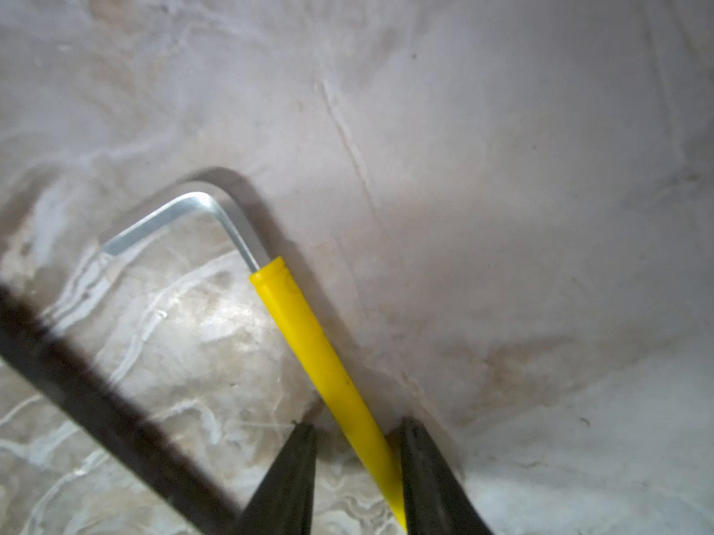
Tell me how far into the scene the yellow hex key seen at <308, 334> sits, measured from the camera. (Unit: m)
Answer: Somewhere near 0.079 meters.
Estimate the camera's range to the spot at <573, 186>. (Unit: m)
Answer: Maybe 0.076 meters.
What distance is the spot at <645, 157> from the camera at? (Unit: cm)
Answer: 7.4 centimeters, roughly.
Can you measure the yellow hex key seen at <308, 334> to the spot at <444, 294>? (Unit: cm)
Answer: Approximately 3.9 centimeters.
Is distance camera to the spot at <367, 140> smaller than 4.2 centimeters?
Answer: No
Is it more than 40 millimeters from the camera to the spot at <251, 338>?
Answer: Yes
